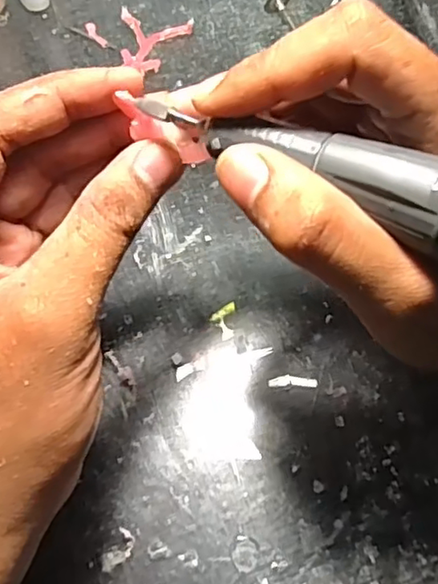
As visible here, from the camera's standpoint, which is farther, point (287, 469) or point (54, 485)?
point (287, 469)

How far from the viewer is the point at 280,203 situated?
14.5cm

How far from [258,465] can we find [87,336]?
108 mm

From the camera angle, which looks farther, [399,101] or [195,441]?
[195,441]

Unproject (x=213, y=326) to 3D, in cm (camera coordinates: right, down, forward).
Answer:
(-0.2, 1.5, 27.9)

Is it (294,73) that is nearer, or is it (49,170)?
(294,73)

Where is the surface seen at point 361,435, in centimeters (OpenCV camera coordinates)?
(6.0, 5.9, 25.4)

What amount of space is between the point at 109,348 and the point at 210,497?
0.251 feet

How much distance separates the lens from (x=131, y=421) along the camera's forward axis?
26.2cm

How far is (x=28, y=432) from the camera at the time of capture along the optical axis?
171 mm

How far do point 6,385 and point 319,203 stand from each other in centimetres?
9.4

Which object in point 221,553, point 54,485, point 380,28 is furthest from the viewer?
point 221,553

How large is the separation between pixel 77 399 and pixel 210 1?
12.19 inches

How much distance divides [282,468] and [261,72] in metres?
0.164

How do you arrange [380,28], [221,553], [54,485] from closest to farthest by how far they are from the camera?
[380,28]
[54,485]
[221,553]

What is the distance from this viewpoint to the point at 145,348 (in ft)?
0.905

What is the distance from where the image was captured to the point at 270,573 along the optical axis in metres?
0.235

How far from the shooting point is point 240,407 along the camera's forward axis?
263 millimetres

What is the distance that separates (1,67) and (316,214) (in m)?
0.298

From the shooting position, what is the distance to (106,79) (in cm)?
18.2

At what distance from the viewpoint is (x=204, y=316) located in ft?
0.924

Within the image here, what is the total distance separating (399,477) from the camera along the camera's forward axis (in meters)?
0.245

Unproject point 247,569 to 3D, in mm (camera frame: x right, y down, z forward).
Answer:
(12, 101, 237)
